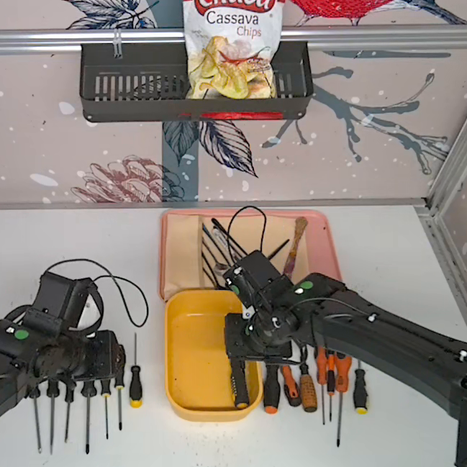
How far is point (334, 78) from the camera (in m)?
1.062
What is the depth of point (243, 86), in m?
0.882
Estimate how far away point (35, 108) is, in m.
1.092
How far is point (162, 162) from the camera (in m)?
1.215
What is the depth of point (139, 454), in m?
0.863
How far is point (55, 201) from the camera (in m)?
1.269
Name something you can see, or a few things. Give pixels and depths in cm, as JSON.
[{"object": "large yellow black screwdriver", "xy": [120, 380], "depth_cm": 94.3}, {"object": "green black handle screwdriver", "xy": [88, 392], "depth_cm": 91.7}, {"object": "black ribbed handle screwdriver", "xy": [69, 397], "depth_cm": 92.1}, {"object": "slim black yellow-capped screwdriver", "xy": [137, 402], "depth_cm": 90.7}, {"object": "black yellow screwdriver in box", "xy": [106, 384], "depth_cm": 93.6}, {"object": "black orange stubby screwdriver", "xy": [272, 393], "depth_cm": 90.9}]
